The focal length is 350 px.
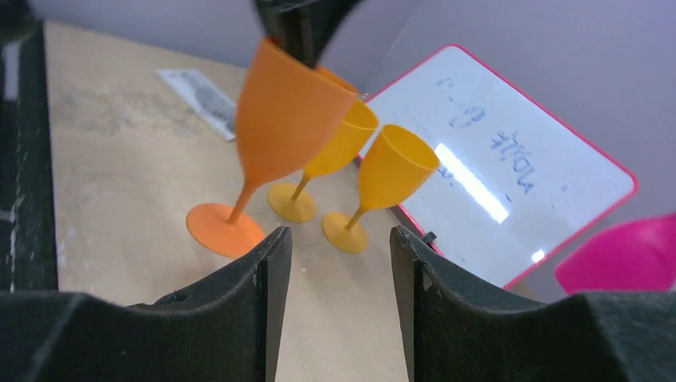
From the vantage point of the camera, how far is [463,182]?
1.861ft

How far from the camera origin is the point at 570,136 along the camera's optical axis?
550 mm

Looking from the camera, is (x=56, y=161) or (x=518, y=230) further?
(x=518, y=230)

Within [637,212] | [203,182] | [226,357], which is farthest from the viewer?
[637,212]

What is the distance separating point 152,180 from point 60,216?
9.9 centimetres

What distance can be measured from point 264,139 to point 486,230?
39.7 cm

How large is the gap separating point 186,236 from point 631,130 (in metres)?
0.681

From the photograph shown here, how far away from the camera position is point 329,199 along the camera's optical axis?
54.5cm

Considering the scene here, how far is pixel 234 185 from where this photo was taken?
1.510 feet

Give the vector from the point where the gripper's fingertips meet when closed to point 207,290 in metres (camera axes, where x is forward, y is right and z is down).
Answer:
(-0.071, -0.029, 0.006)

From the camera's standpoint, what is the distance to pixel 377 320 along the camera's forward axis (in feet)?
1.382

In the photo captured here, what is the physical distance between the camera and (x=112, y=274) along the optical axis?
305mm

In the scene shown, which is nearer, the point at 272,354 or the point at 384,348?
the point at 272,354

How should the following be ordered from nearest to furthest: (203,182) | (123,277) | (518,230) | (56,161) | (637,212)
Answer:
(123,277), (56,161), (203,182), (518,230), (637,212)

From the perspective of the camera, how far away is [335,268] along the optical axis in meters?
0.447

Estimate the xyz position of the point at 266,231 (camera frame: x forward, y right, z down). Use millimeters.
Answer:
(434, -97, 43)

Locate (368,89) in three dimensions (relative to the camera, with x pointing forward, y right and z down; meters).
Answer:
(0.997, 0.070, -0.309)

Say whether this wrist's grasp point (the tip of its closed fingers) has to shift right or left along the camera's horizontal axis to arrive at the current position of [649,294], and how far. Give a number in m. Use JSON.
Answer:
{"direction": "right", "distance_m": 0.032}

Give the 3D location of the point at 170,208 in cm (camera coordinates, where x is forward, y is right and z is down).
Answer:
(38.6, -19.4, 1.4)

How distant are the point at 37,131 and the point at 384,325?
0.446 metres

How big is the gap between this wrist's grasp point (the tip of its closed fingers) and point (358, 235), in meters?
0.370

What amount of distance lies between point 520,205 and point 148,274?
19.73 inches

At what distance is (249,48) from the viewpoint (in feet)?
2.423

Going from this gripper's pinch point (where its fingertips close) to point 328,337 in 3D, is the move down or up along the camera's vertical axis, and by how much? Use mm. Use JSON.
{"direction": "down", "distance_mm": 137}

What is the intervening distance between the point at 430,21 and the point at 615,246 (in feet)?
2.298

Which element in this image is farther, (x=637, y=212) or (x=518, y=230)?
(x=637, y=212)

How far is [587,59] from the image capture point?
0.600 meters
